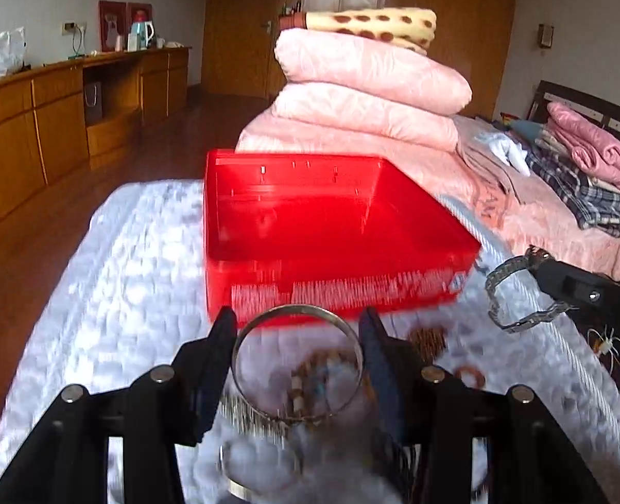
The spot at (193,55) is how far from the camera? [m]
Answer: 3.161m
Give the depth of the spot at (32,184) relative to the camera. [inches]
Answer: 42.1in
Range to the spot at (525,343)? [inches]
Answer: 10.4in
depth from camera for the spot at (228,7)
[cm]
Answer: 297.9cm
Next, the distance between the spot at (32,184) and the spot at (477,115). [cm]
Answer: 398.5cm
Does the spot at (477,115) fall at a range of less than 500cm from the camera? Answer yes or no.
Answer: yes
